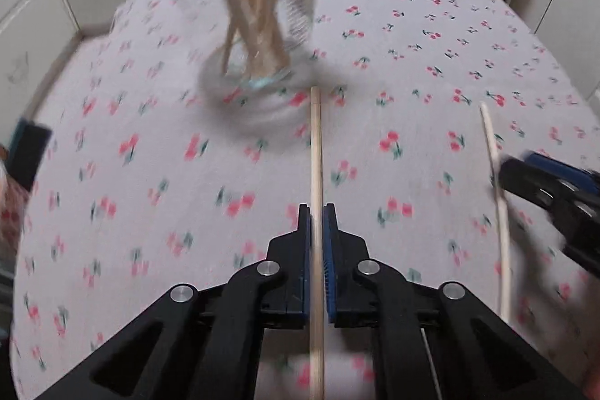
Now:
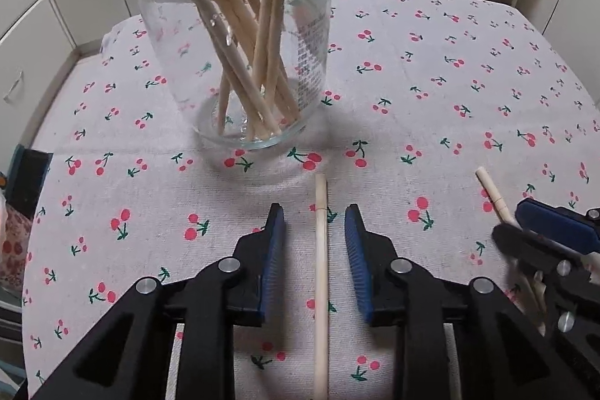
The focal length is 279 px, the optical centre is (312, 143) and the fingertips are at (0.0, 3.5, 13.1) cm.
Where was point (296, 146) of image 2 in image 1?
[286, 88]
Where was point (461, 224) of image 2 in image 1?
[428, 155]
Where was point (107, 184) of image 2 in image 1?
[118, 121]
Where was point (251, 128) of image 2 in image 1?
[250, 67]
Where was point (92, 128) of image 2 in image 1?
[107, 77]
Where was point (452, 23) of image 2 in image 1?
[433, 5]
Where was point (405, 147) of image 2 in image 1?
[379, 93]
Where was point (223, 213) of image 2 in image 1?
[220, 138]
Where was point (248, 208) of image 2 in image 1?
[242, 135]
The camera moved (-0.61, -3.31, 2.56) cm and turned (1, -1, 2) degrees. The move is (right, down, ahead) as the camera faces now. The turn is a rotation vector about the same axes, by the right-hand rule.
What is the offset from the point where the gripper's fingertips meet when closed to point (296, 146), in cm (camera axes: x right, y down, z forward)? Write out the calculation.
Match in image 1: (286, 88)
Lens distortion: small
Corrected for the turn = (286, 88) rotated by (-1, 1, -2) degrees = (289, 94)
Shift in y = 94 - 146 = -52 px
Pixels from centre = 94 - 143 = -49 px
Depth = (focal length * move down - pixels from centre * move ahead) / shift = (279 * (-3.31) - (-49) * 2.56) / (-52) = (-923.49 - (-125.44)) / (-52) = -798.05 / (-52) = 15.3 cm
Right of the camera = (x - centre x) * depth / focal length = (296 - 312) * 15.3 / 279 = -0.9 cm
Down from the camera = (y - centre y) * depth / focal length = (146 - 143) * 15.3 / 279 = 0.2 cm
From the fingertips = (right, down, depth) - fingertips = (-0.9, 0.2, 15.3) - (0.0, 3.5, 13.1) = (-0.9, -3.3, 2.2) cm
Between the fingers? no
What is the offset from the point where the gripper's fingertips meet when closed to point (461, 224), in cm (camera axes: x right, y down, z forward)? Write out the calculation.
Match in image 1: (428, 155)
Lens distortion: too large to triangulate
Depth by eye ≈ 12.3 cm
Right of the camera ≈ 7.6 cm
Down from the camera ≈ 4.1 cm
From the fingertips = (right, down, depth) - fingertips = (7.6, 4.1, 12.3) - (0.0, 3.5, 13.1) = (7.6, 0.6, -0.8) cm
Between the fingers? no
